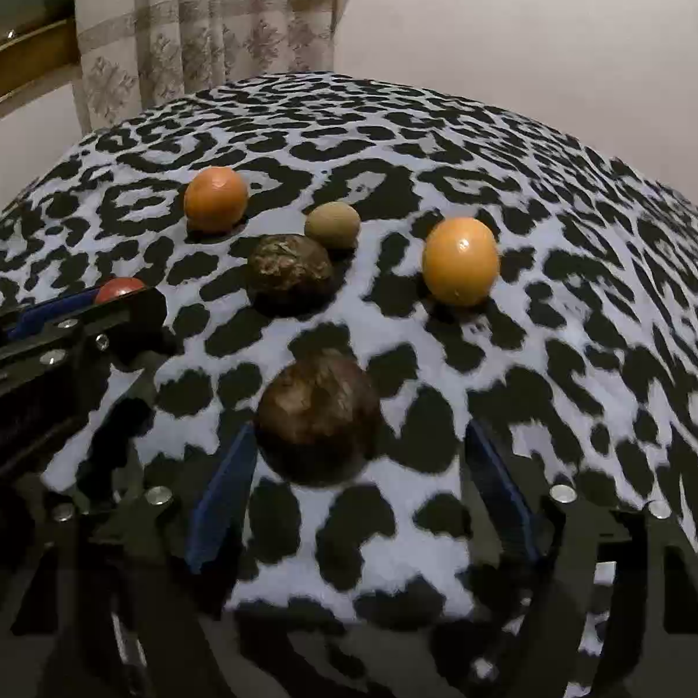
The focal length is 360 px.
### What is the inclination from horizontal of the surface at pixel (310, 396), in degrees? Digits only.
13

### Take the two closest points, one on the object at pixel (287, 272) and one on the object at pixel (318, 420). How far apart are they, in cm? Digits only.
4

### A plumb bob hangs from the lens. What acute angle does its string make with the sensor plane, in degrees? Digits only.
57

